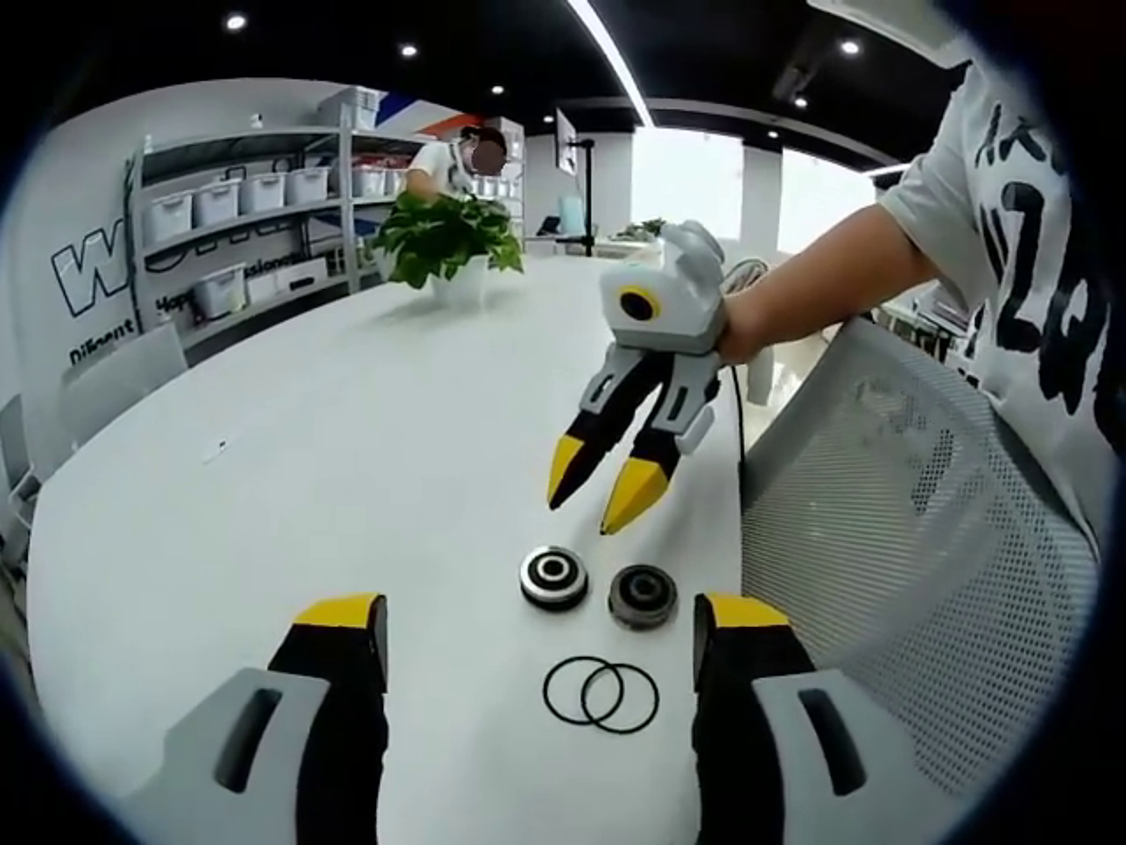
[INFO] measured depth of the small round metal wheel located at (553, 573): 0.221 m.
[INFO] width of the small round metal wheel located at (553, 573) in scene: 0.042 m.
